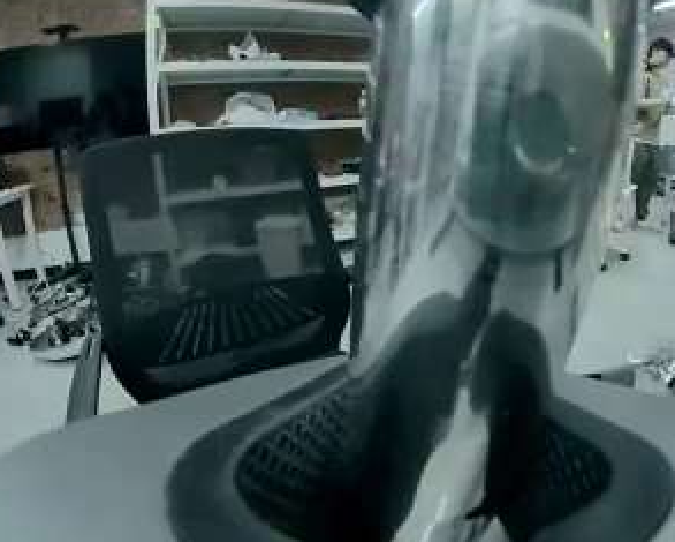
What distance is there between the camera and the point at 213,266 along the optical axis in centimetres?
73.6

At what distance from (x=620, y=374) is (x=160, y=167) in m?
1.163

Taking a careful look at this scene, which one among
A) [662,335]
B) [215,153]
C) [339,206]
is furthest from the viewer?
[339,206]

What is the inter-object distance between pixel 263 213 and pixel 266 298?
184 mm

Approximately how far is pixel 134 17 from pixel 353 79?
6.629 ft

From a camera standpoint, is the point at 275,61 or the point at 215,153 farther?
the point at 275,61

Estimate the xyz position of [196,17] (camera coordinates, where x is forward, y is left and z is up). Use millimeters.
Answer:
(2192, 1163, 1827)

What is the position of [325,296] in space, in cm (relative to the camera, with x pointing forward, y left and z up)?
(80.7, 2.6, -5.7)

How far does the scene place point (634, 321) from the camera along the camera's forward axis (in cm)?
148.9

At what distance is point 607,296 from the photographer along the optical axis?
1.768m

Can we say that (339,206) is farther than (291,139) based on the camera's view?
Yes

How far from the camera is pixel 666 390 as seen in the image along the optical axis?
3.348ft

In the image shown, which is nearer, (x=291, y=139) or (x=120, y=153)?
(x=120, y=153)

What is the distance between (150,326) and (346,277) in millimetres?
413

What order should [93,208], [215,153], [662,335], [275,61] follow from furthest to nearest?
[275,61], [662,335], [215,153], [93,208]

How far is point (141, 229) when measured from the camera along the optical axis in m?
0.675

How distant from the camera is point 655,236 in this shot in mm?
2425

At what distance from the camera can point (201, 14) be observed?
2.157 metres

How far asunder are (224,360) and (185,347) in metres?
0.092

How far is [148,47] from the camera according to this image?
6.282ft

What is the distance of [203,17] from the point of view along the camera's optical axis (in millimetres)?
2207

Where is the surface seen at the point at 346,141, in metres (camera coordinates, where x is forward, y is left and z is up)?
(3.161, -0.060, 1.209)

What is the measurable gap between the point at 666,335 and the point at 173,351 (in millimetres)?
2044
